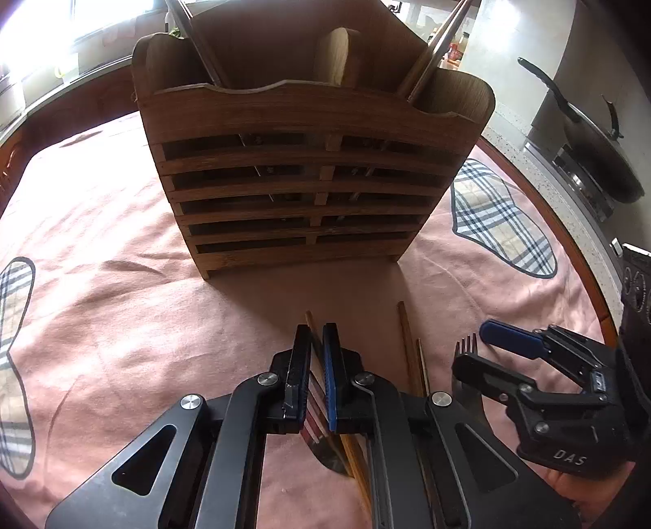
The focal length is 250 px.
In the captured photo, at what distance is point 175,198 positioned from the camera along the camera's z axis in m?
0.095

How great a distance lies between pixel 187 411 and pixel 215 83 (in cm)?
13.0

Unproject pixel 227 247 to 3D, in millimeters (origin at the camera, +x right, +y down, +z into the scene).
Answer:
(-47, -11, 132)

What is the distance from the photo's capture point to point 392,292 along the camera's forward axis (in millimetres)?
164

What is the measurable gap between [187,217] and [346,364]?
3.75 inches

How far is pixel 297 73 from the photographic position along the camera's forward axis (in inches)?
3.96

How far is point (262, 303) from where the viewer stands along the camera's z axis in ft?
0.479

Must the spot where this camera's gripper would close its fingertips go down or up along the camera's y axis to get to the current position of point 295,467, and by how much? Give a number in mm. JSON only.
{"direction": "down", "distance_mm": 67}

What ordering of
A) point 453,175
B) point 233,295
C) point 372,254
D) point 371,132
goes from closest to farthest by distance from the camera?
point 371,132
point 453,175
point 233,295
point 372,254

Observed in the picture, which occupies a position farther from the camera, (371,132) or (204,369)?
(204,369)

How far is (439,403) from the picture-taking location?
2.51 inches

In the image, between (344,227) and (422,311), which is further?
(422,311)

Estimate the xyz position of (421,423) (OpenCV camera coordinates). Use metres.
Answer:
(0.035, 0.050, 0.064)

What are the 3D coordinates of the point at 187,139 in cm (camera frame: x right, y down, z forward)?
(-4.5, -4.6, 7.4)

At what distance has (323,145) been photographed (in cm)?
9.1

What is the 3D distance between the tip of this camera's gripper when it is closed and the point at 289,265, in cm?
5.0

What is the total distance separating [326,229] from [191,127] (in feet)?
0.283

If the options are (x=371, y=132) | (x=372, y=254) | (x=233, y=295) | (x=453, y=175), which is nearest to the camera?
(x=371, y=132)

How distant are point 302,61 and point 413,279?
15.9 centimetres

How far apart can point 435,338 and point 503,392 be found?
65 mm

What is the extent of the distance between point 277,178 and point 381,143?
0.155 ft

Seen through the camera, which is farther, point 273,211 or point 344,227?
point 344,227

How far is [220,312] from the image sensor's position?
0.138 metres

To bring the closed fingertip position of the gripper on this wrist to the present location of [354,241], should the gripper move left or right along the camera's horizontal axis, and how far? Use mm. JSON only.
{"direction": "right", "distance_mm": 25}

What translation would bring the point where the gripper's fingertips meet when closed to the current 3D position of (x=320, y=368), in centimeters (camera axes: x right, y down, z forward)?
(0.4, 2.1, 0.1)

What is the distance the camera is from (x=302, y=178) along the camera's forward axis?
0.104 meters

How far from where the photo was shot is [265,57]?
0.298ft
